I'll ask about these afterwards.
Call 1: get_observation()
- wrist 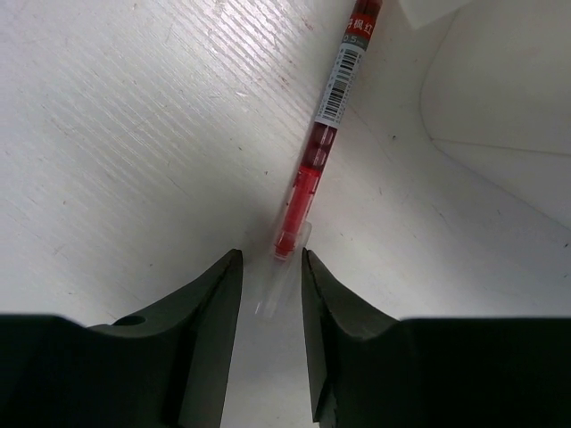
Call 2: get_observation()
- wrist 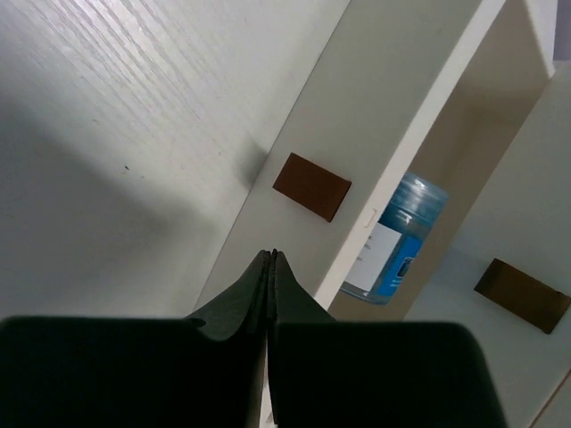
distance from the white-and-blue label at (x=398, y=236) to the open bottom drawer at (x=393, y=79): 7.5 cm
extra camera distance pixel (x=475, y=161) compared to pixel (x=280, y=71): 3.6 cm
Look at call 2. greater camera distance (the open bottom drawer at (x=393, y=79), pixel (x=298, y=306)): the open bottom drawer at (x=393, y=79)
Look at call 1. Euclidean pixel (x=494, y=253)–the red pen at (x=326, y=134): 10.2 cm
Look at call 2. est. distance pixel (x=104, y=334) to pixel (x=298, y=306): 5.9 cm
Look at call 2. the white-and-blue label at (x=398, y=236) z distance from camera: 17.8 cm
